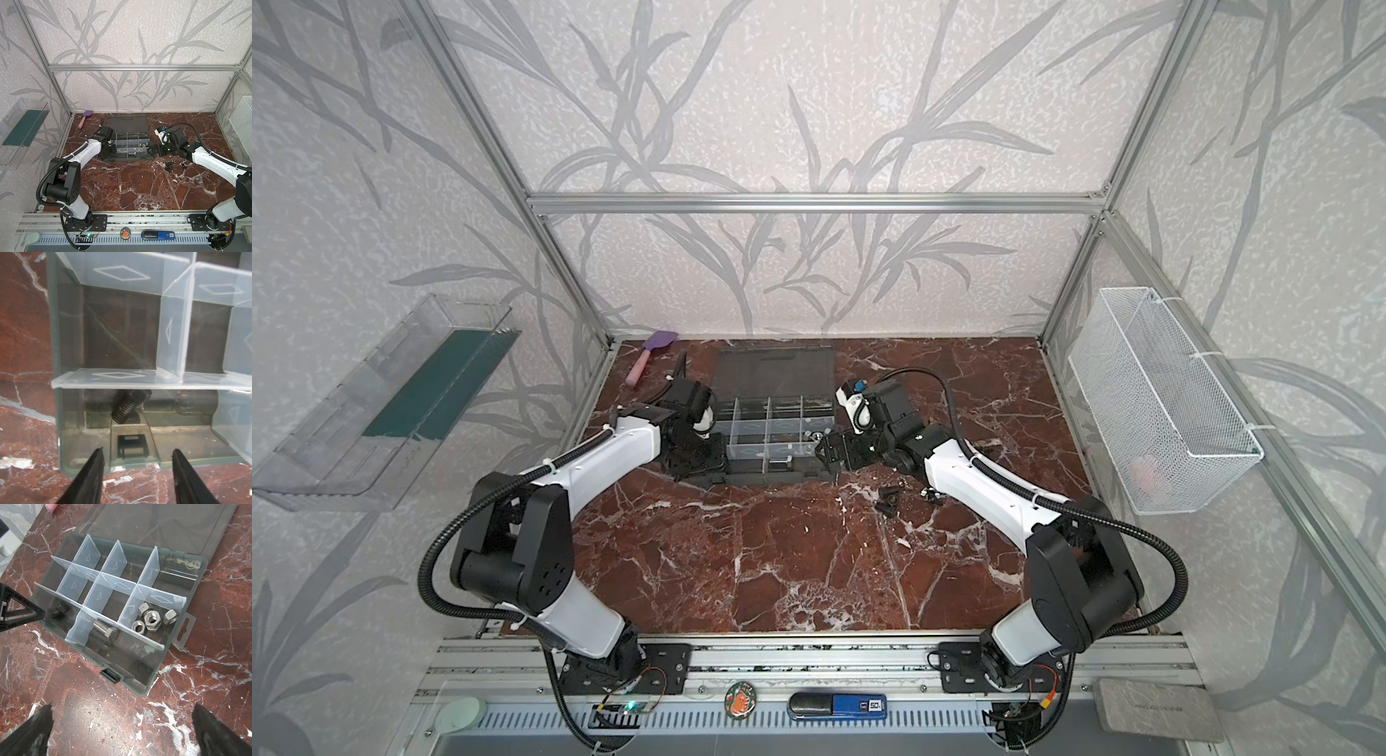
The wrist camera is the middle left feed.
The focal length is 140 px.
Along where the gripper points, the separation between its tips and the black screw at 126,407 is 4.0 cm.
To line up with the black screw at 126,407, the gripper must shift left.
